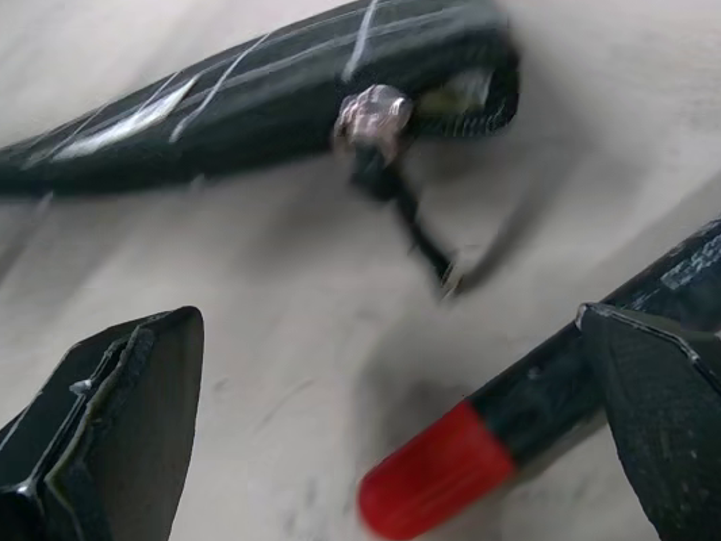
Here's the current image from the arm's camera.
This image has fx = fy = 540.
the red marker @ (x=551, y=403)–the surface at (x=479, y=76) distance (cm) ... 6.5
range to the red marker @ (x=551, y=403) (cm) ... 10.6
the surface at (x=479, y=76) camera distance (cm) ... 10.5
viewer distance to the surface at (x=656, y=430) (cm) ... 7.8
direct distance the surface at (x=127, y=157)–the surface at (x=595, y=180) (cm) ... 12.1
